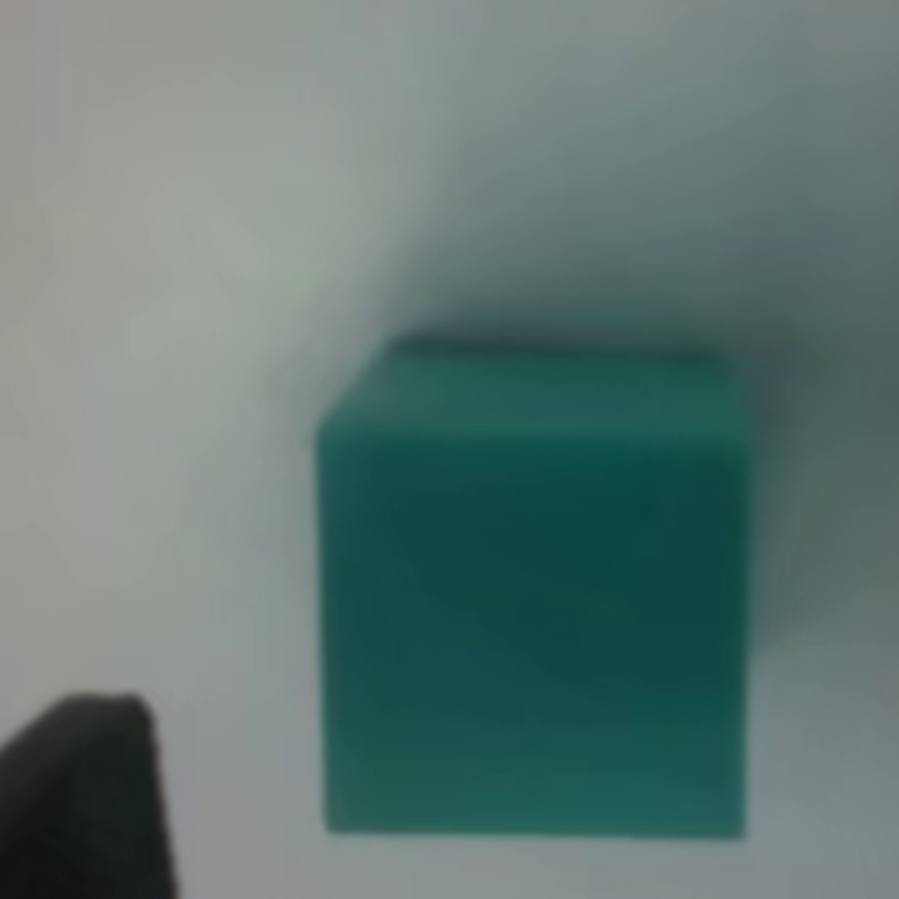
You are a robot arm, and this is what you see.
Do you know how wide the teal block near <538, 589> is? A rough figure will do.
Approx. 39 mm
